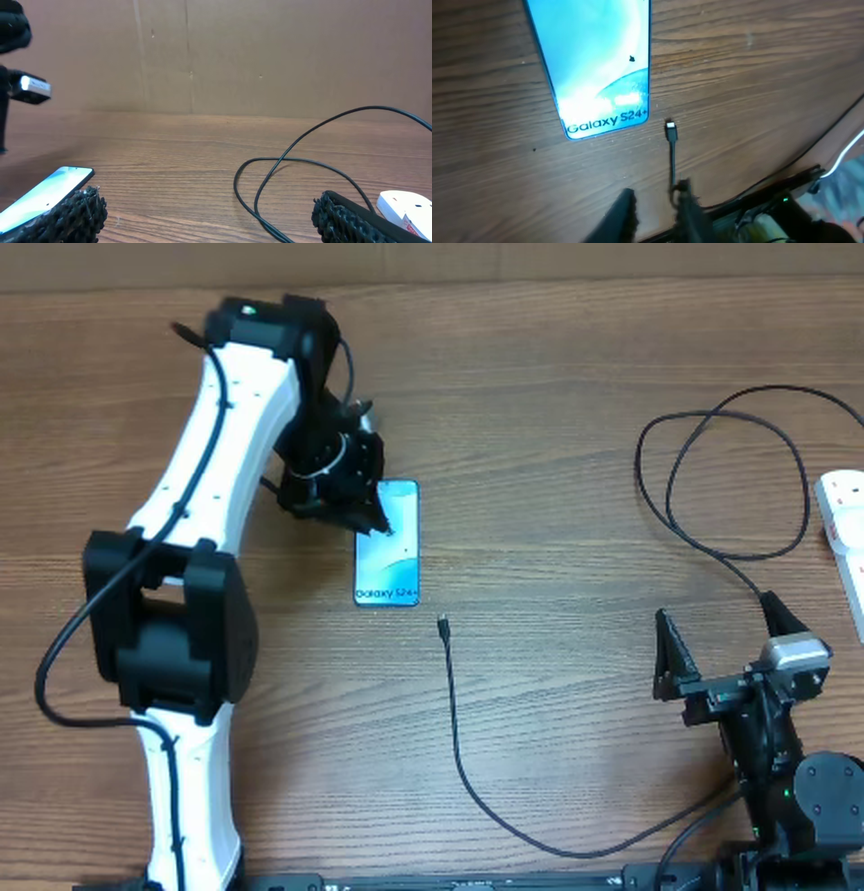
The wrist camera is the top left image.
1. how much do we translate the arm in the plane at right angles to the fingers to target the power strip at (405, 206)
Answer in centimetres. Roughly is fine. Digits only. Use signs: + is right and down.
[25, 15]
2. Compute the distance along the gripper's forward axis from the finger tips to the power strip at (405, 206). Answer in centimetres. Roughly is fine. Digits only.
14
